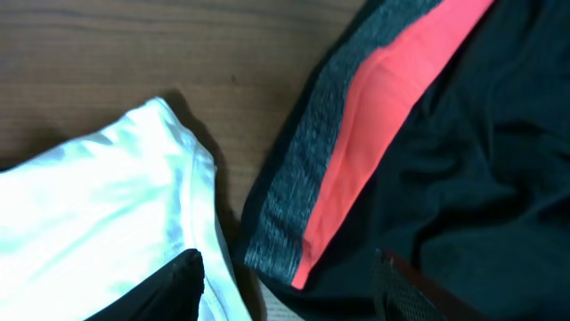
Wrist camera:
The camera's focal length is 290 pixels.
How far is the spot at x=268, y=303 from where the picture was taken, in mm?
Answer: Around 225 mm.
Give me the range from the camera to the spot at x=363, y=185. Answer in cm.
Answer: About 22.7 cm from the camera.
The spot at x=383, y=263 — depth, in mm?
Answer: 84 mm or so.
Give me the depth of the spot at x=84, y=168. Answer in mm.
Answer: 187 mm from the camera.
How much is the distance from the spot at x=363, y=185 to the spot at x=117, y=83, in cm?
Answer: Around 22.9 cm, point to point.
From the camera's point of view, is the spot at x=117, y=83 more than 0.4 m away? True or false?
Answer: false
